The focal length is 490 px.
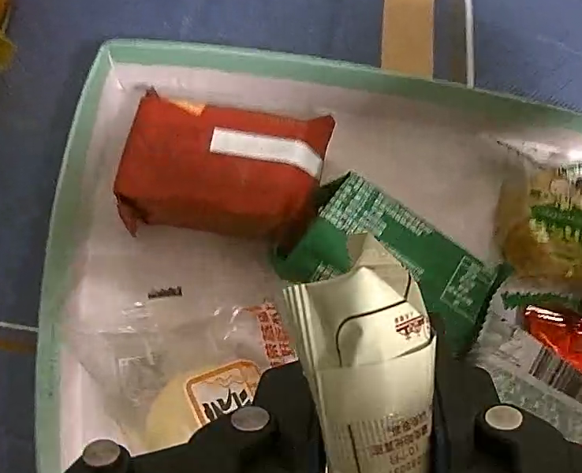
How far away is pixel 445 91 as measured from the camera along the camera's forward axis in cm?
18.6

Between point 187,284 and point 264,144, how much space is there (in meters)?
0.059

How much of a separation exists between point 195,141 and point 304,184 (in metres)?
0.041

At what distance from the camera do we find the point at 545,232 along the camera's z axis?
0.179 meters

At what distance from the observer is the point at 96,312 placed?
0.565 ft

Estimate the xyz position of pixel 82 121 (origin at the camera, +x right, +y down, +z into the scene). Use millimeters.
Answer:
(-76, -40, 160)

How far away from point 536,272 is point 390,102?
0.094 metres

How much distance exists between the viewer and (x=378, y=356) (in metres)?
0.078

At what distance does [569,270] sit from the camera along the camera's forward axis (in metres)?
0.179

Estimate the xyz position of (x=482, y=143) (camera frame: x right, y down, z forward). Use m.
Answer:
(0.088, -0.043, 0.209)

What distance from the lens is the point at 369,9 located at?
0.216m

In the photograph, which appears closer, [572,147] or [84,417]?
[84,417]

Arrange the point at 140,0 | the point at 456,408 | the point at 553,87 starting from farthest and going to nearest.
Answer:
the point at 553,87
the point at 140,0
the point at 456,408

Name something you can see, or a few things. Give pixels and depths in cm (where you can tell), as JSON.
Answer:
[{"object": "red-brown packet", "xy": [221, 175], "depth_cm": 16.4}, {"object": "green packet", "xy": [411, 254]}, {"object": "cream-white packet", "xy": [371, 372], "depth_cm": 7.7}, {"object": "round pastry", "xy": [553, 222], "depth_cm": 18.0}]

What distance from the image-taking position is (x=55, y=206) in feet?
0.492

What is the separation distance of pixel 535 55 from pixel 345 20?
10.8 cm

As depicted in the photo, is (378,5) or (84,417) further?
(378,5)

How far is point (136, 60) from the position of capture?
17.2 centimetres
